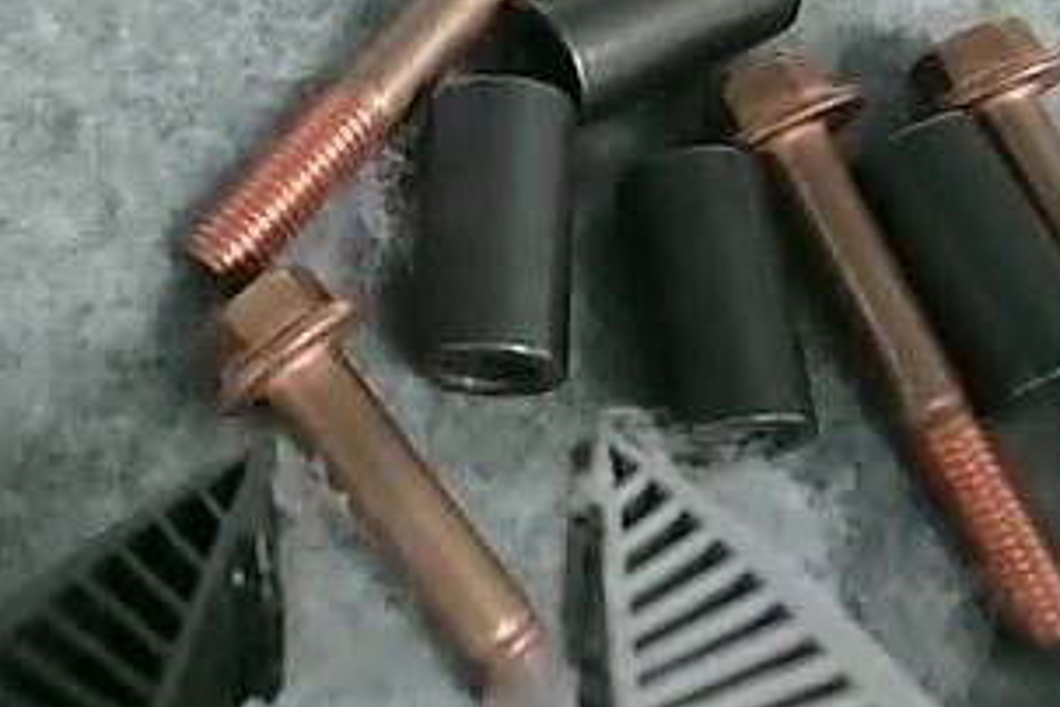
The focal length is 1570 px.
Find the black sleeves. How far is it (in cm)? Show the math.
Location: (495, 232)
Edge pixels: (482, 394), (492, 75)
Size in the image = √((492 - 482)² + (394 - 75)²) = 319 px
Actual size ≈ 3.6 cm
Depth = focal length · actual size / size in the image = 1570 · 3.6 / 319 = 17.7 cm
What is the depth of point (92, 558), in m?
0.12
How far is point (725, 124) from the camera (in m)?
0.19
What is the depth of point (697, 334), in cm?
17.1
